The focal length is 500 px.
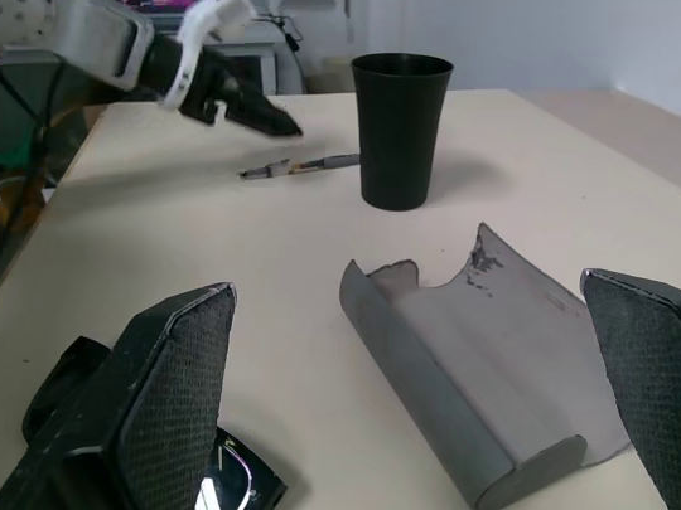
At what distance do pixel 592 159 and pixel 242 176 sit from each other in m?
0.370

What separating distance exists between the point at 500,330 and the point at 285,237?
0.180m

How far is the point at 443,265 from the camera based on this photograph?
1.182ft

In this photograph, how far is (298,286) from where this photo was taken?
0.338 meters

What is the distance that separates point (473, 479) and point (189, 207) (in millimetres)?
318

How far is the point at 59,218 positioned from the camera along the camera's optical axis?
0.418 meters

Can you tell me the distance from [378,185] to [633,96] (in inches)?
22.35

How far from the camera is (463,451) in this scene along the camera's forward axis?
0.212 meters

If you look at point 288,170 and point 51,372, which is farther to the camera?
point 288,170

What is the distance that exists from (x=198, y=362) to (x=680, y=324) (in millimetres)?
72

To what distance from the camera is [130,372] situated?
0.064 m

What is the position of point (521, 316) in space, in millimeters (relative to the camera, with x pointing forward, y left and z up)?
(293, -108, -37)

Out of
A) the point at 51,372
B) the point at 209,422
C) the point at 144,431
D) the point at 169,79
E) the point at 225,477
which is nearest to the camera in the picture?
the point at 144,431

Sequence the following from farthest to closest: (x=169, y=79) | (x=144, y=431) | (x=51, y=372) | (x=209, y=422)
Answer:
(x=169, y=79), (x=51, y=372), (x=209, y=422), (x=144, y=431)

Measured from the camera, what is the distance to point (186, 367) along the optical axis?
0.245 ft

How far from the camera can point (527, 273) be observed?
294 millimetres

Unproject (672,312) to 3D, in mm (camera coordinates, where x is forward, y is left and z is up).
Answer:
(71, -49, -9)

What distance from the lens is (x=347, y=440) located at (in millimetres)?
235

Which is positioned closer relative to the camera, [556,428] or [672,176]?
[556,428]

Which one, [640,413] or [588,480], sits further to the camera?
[588,480]

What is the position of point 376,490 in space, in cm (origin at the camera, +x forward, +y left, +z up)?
(21.3, -1.6, -10.2)

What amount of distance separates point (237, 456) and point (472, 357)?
0.444ft

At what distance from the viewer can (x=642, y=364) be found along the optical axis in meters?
0.078
